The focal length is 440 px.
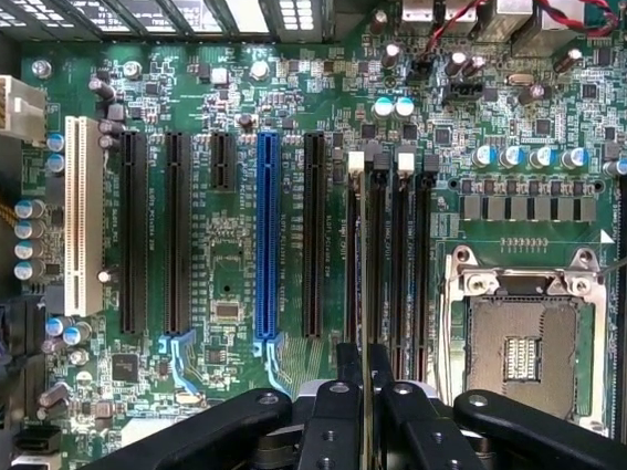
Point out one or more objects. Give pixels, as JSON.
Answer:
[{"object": "ram", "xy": [365, 295]}]

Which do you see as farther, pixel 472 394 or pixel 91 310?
pixel 91 310

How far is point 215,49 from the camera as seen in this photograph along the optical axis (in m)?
0.20

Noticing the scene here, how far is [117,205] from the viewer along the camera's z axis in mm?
202

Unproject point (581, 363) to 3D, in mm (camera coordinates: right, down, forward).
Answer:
(123, 59, 195)

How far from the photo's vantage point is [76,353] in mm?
202

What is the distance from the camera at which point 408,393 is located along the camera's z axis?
110 mm

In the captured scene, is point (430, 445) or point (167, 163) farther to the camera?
point (167, 163)

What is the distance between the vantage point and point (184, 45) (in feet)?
0.66

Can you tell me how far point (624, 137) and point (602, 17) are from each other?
0.05 metres

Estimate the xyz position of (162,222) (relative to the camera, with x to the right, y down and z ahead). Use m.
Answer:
(-0.069, -0.006, 0.201)

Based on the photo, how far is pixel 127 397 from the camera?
0.20 meters

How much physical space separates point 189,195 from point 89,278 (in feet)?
0.18

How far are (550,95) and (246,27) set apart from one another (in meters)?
0.14

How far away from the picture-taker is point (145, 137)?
19.9 centimetres

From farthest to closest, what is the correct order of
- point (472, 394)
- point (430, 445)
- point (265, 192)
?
point (265, 192)
point (472, 394)
point (430, 445)

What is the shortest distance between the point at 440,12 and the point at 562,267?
12.7 centimetres

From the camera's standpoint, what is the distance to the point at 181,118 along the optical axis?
7.91 inches
